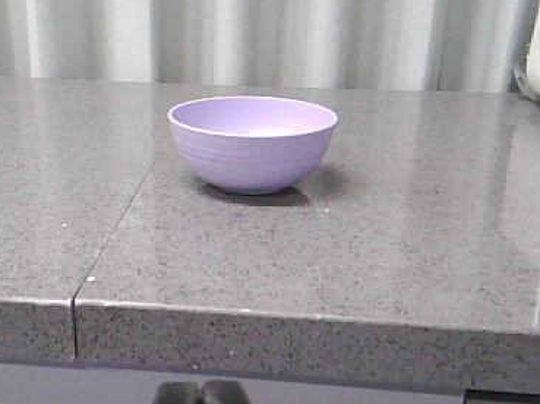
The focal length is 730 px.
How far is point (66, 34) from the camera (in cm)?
101.2
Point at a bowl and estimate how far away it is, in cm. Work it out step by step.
Location: (242, 144)
Endpoints: (176, 144), (328, 144)
Apparent span = 328 − 176 = 152 px
Real span ≈ 11.5 cm
Distance = focal length × real span / apparent span = 730 × 11.5 / 152 = 55.2 cm
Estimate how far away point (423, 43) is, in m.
0.951
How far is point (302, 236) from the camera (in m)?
0.499
